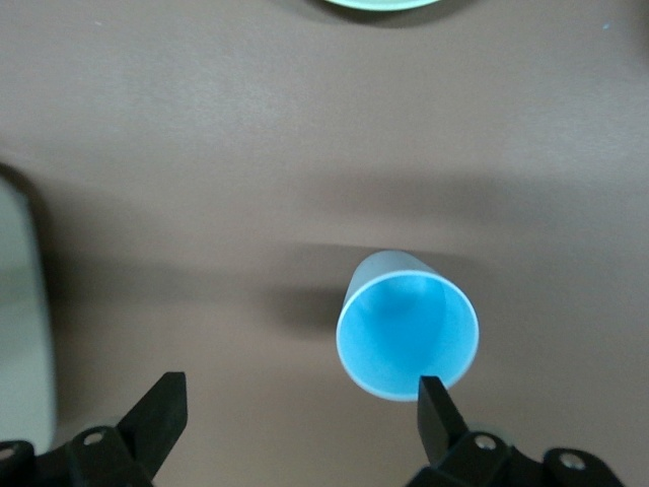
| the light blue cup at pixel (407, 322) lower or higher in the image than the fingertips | higher |
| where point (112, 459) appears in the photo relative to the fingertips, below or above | below |
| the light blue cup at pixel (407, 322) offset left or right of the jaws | 6.8 cm to the right |
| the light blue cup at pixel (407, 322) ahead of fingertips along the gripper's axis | 12.5 cm |
